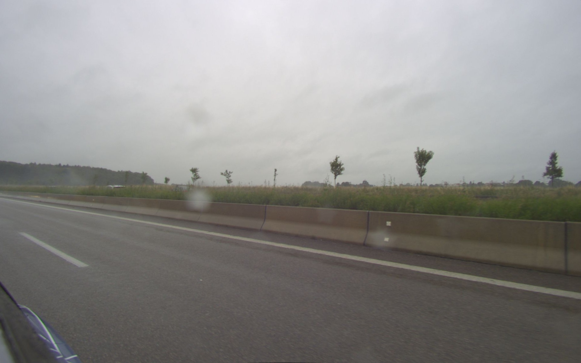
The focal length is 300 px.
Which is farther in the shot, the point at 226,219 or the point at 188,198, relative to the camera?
the point at 188,198

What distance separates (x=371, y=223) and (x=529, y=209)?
2986 millimetres

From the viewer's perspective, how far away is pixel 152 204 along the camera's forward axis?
14.5 m

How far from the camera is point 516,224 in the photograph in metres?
5.42

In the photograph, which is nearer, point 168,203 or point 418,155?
point 168,203

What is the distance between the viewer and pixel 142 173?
68.2 m

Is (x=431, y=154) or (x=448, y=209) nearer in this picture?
(x=448, y=209)

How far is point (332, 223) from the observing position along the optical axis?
7.89m

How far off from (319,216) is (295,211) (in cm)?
91

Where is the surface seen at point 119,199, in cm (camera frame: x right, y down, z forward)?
(-953, 105, 1724)

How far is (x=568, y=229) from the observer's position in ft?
16.2

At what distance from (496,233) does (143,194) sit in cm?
1528

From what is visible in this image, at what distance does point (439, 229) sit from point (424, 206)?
3.66 feet

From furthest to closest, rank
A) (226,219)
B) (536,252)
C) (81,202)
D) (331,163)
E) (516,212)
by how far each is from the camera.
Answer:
1. (331,163)
2. (81,202)
3. (226,219)
4. (516,212)
5. (536,252)

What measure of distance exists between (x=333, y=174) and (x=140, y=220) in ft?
87.7

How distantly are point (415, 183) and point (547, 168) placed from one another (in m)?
9.77

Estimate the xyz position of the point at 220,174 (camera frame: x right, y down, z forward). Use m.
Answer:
(-10.61, -1.03, 49.01)

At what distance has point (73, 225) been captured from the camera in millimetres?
11420

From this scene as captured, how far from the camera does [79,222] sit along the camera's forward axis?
12552 millimetres

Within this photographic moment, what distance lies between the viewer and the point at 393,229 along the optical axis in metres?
6.76

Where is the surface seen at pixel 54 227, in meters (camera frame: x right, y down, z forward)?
(-8.38, 1.66, 10.92)

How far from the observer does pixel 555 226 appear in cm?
506

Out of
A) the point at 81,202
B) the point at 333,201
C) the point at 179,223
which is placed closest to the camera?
the point at 333,201
